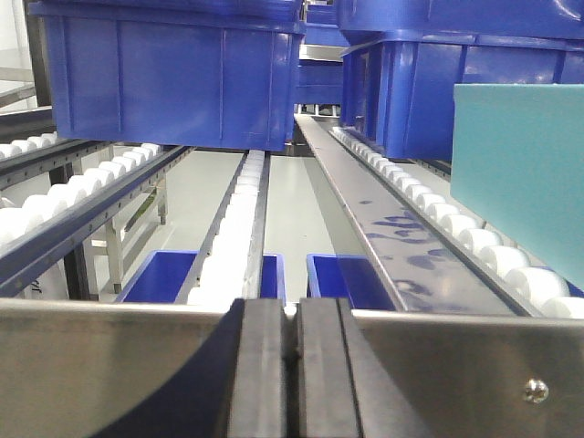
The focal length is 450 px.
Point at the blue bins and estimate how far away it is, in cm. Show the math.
Position in the image: (172, 82)
Edge pixels: (49, 75), (297, 75)
Span in pixels = 297 - 49 = 248 px
Real span ≈ 31.8 cm
Depth = focal length · real span / span in pixels = 450 · 31.8 / 248 = 57.7 cm
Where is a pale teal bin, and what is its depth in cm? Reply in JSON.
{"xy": [521, 173], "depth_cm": 30.8}
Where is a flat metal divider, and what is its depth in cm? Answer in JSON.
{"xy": [383, 237], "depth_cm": 29.6}
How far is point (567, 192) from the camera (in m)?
0.258
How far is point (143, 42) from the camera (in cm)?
58.1
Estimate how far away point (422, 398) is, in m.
0.154
